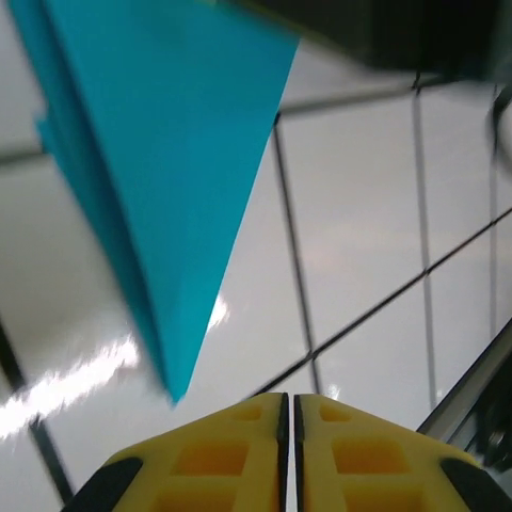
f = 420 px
In this picture, the metal rail at (508, 337) is left of the gripper or right? -> Right
Robot, how far forward along the gripper's pointing direction is the metal rail at (508, 337) from your fingertips? -> ~9.0 in
